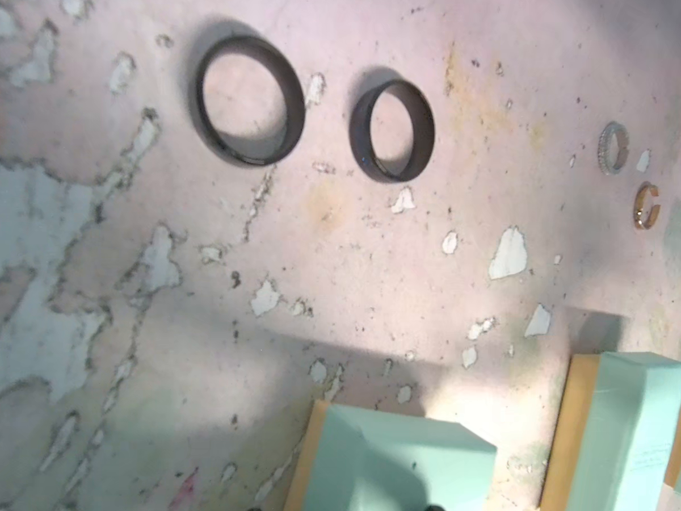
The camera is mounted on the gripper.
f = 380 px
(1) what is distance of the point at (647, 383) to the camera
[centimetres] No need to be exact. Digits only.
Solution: 15
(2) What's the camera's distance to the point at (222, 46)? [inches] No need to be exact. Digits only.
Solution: 3
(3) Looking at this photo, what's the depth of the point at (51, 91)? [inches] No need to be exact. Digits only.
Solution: 3
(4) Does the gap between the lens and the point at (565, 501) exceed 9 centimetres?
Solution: Yes.
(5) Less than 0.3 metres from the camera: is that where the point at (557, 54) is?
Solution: Yes.
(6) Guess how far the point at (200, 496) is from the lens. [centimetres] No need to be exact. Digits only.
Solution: 9
